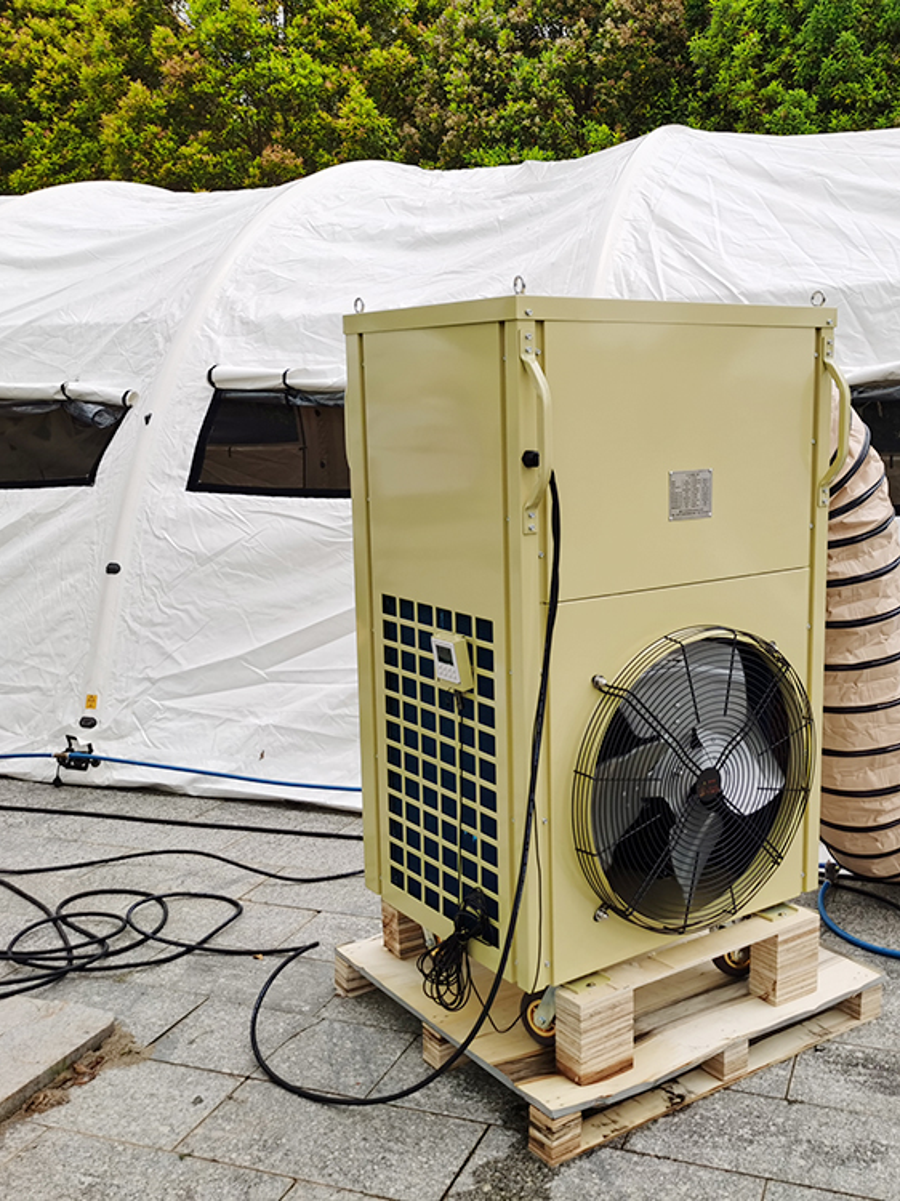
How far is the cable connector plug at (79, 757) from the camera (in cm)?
619.1
